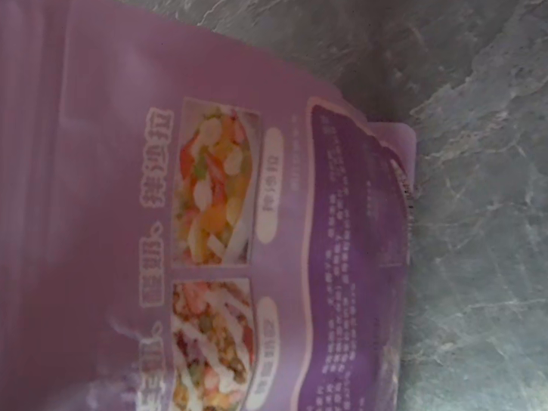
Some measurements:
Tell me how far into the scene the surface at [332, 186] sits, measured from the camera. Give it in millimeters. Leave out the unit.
165
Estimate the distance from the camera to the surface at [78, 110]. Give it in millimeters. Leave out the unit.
97
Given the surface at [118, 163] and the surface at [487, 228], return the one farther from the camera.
surface at [487, 228]
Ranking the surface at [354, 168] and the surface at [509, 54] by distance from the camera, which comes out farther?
surface at [509, 54]
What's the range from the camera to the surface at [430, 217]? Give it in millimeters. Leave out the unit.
279
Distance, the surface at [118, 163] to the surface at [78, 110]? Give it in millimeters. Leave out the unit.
14
